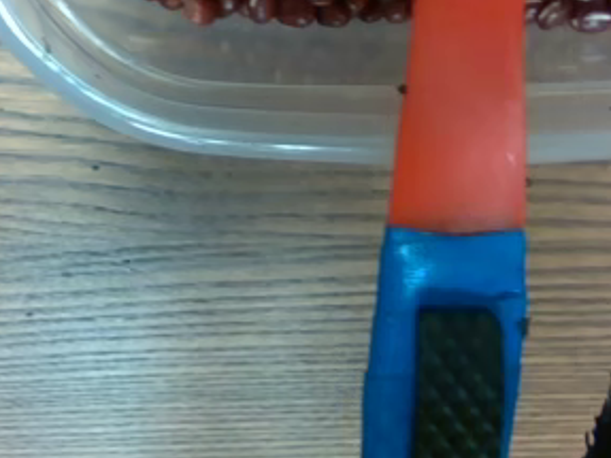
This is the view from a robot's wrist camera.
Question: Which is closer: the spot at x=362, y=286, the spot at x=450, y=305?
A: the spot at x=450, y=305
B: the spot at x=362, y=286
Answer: A

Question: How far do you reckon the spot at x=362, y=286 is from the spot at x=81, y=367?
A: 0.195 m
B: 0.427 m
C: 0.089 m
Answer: C

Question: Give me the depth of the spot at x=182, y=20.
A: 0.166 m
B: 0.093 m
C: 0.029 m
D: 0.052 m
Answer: A

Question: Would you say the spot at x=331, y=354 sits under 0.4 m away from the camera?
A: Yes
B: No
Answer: A

